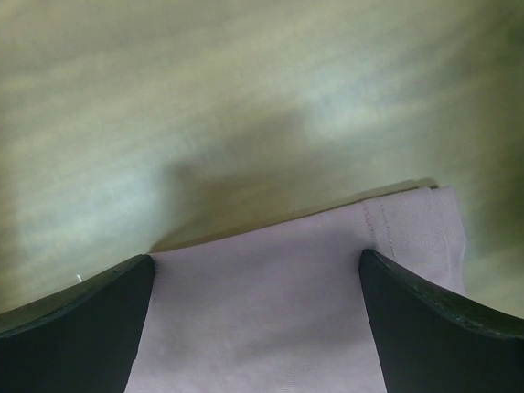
The gap between the jaw tips and the lavender cloth near (257, 344) is about 4.1 cm.
